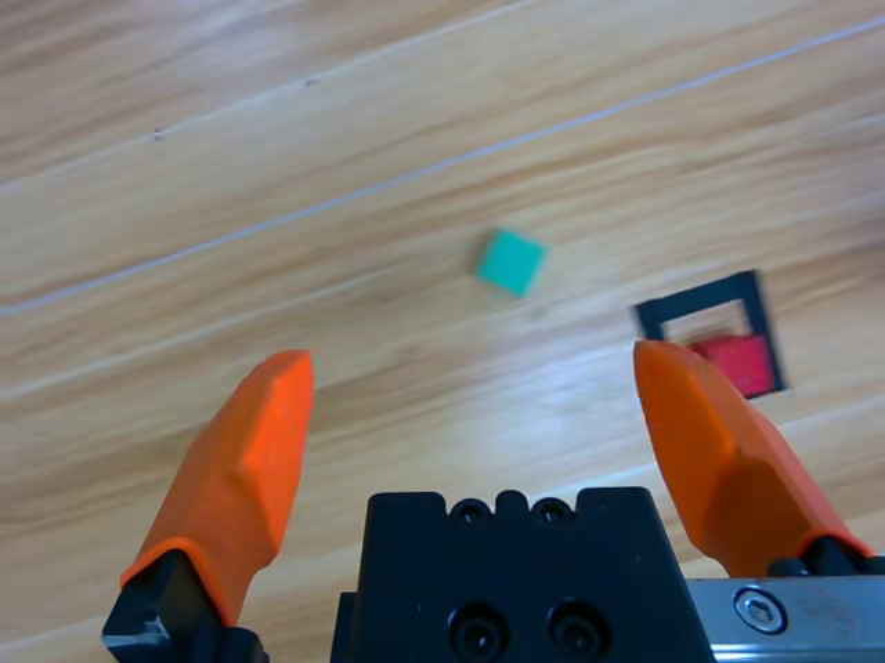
<question>Exchanging the small matte red cube @ (739, 355) with the green cube @ (515, 256), does the small matte red cube @ (739, 355) travel toward the image's right or left side?</question>
<answer>left</answer>
<question>Would cropping away the left half of the photo leave the small matte red cube @ (739, 355) in it?</question>
<answer>yes</answer>
